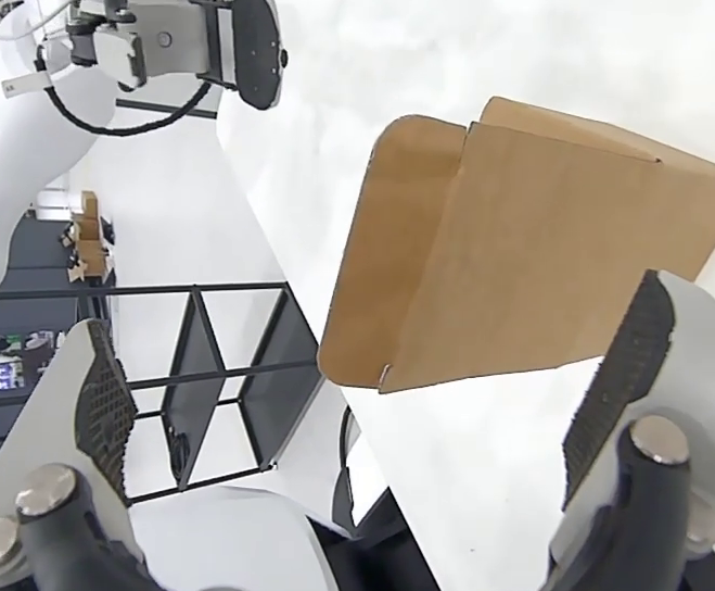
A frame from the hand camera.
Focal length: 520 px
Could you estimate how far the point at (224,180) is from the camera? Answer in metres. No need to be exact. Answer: 2.7
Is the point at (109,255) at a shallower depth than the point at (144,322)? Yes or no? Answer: no
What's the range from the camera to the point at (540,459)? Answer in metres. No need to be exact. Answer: 0.3
